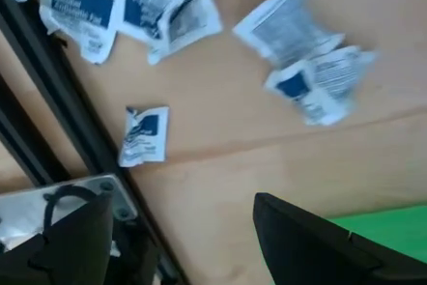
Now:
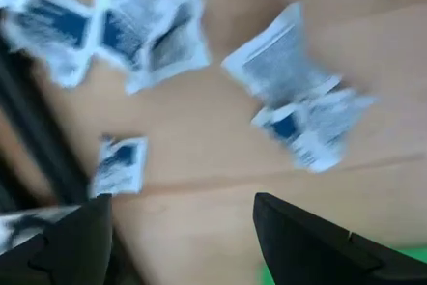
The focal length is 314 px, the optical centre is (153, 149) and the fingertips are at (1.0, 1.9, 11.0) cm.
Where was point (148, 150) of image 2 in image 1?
[170, 119]
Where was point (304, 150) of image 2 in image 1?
[314, 105]
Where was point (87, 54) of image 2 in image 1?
[111, 32]
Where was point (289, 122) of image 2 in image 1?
[298, 80]
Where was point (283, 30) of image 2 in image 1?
out of view
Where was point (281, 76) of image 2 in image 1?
[288, 38]
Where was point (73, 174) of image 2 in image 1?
[103, 146]
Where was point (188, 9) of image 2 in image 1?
out of view
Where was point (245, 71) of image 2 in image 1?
[255, 36]
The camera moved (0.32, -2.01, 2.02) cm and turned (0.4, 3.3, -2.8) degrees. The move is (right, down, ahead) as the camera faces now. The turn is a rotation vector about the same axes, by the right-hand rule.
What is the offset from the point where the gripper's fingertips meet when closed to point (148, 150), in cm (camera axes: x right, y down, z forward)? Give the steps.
Same point in image 1: (170, 119)
Lens distortion: small
Without the rotation = (170, 119) rotated by (-0.4, -3.3, 2.8) degrees = (153, 122)
Parallax in y = 122 - 150 = -28 px
Pixels from centre = 122 - 149 = -27 px
Depth = (focal length * move down - pixels from centre * move ahead) / parallax = (314 * (-2.01) - (-27) * 2.02) / (-28) = (-631.14 - (-54.54)) / (-28) = -576.6 / (-28) = 20.6 cm
Right of the camera = (x - centre x) * depth / focal length = (148 - 153) * 20.6 / 314 = -0.3 cm
Down from the camera = (y - centre y) * depth / focal length = (150 - 149) * 20.6 / 314 = 0.1 cm
Offset = (right, down, depth) - fingertips = (-0.3, 0.1, 20.6) - (1.0, 1.9, 11.0) = (-1.3, -1.8, 9.6) cm
Between the fingers? no
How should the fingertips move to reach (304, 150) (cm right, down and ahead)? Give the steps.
Same point in image 1: (314, 105)
Lens distortion: small
Without the rotation = (314, 105) rotated by (-0.4, -3.3, 2.8) degrees = (293, 116)
Parallax in y = 116 - 150 = -34 px
Pixels from centre = 116 - 149 = -33 px
Depth = (focal length * move down - pixels from centre * move ahead) / parallax = (314 * (-2.01) - (-33) * 2.02) / (-34) = (-631.14 - (-66.66)) / (-34) = -564.48 / (-34) = 16.6 cm
Right of the camera = (x - centre x) * depth / focal length = (304 - 153) * 16.6 / 314 = 8.0 cm
Down from the camera = (y - centre y) * depth / focal length = (150 - 149) * 16.6 / 314 = 0.1 cm
Offset = (right, down, depth) - fingertips = (8.0, 0.1, 16.6) - (1.0, 1.9, 11.0) = (7.0, -1.8, 5.6) cm
Between the fingers? no
